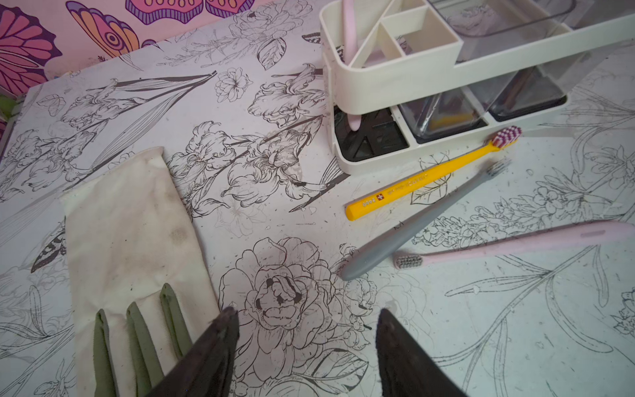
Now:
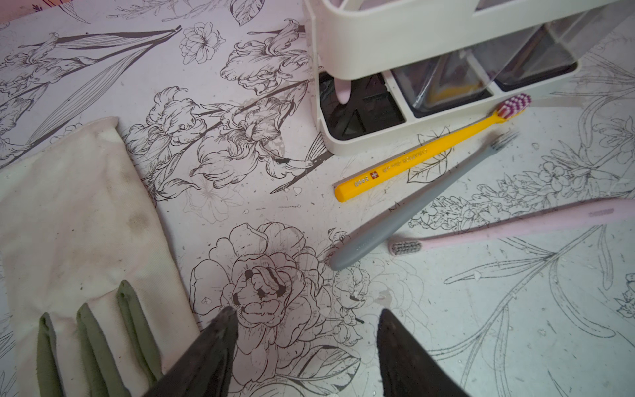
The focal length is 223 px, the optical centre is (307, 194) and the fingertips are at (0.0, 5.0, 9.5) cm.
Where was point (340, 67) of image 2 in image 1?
[349, 105]
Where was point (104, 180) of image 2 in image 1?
[151, 199]
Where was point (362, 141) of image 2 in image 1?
[371, 163]
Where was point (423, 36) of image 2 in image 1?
[415, 83]
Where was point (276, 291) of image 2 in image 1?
[294, 298]
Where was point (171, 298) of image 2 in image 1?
[204, 300]
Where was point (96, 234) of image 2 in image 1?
[144, 243]
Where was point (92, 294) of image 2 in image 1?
[140, 294]
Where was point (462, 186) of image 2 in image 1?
[461, 208]
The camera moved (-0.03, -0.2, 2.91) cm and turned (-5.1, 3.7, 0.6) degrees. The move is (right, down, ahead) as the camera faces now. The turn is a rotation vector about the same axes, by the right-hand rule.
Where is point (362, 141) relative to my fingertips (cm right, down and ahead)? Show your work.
In image 1: (371, 163)
Lens distortion: small
Corrected for the turn = (371, 163) rotated by (5.1, -3.7, -0.6) degrees = (356, 143)
Parallax in x = 356 − 362 = -6 px, too small to triangulate
Depth ≈ 18.9 cm
Right of the camera ≈ 4.7 cm
Down from the camera ≈ -4.2 cm
Offset = (right, down, depth) − fingertips = (4.7, -4.2, 18.9) − (0.0, 5.0, 9.5) = (4.7, -9.2, 9.4) cm
Between the fingers? no
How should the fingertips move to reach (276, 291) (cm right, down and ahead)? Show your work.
In image 1: (294, 298)
Lens distortion: small
Corrected for the turn = (294, 298) rotated by (5.1, -3.7, -0.6) degrees = (281, 275)
Parallax in y = 275 − 291 = -16 px
Pixels from centre = 275 − 194 = 81 px
Depth = (focal length × move down − pixels from centre × move ahead) ÷ parallax = (223 × (-0.2) − 81 × 2.91) ÷ (-16) = (-44.6 − 235.71) ÷ (-16) = -280.31 ÷ (-16) = 17.5 cm
Right of the camera ≈ -2.4 cm
Down from the camera ≈ 7.2 cm
Offset = (right, down, depth) − fingertips = (-2.4, 7.2, 17.5) − (0.0, 5.0, 9.5) = (-2.4, 2.2, 8.0) cm
Between the fingers? no
